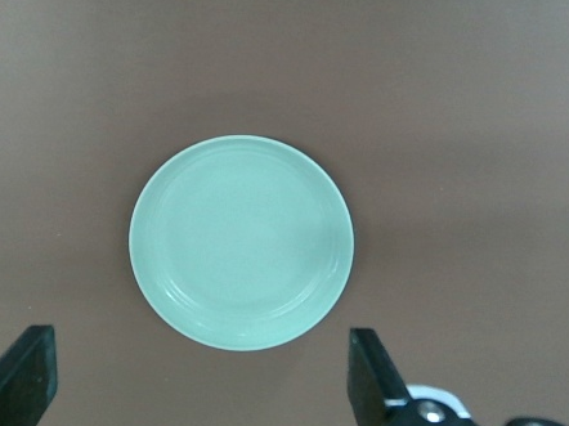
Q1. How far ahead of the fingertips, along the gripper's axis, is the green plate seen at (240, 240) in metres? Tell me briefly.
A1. Still 0.293 m.

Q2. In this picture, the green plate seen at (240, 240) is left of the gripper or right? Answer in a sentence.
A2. I'm going with right.

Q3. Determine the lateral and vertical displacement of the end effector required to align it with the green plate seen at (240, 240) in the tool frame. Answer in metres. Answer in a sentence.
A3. Shift 0.013 m to the right and 0.050 m down.

